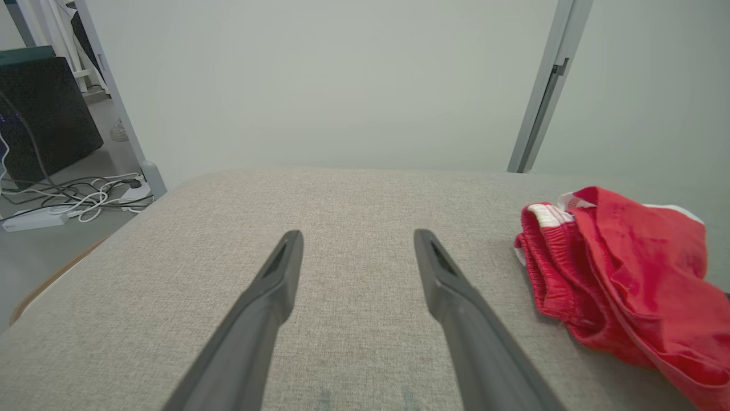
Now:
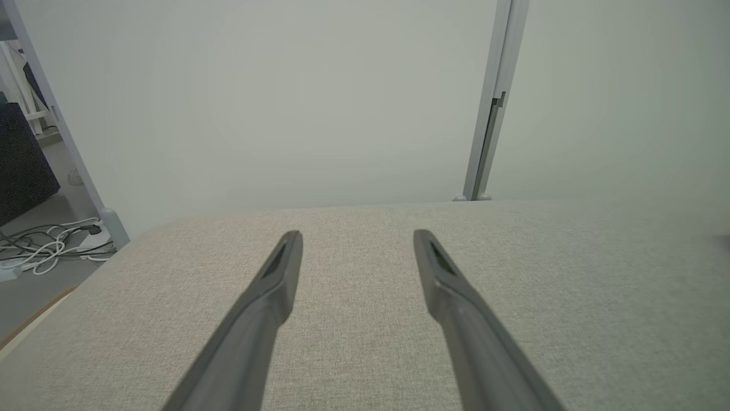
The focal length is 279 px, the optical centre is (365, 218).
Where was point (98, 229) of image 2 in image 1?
[138, 183]
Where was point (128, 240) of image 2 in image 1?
[165, 191]
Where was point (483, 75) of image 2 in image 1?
[545, 37]
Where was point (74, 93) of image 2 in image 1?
[119, 41]
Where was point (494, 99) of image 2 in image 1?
[554, 66]
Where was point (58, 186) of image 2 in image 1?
[101, 141]
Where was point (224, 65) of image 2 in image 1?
[269, 15]
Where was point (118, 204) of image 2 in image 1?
[158, 158]
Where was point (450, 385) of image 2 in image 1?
hidden
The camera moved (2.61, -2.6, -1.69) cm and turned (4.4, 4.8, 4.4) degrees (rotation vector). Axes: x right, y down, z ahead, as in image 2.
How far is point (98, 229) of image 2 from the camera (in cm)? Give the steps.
Same point in image 1: (138, 183)
Lens distortion: too large to triangulate
Depth by eye ≈ 98.1 cm
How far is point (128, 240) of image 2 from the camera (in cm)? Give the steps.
Same point in image 1: (165, 191)
Lens distortion: too large to triangulate
Depth by eye ≈ 76.8 cm
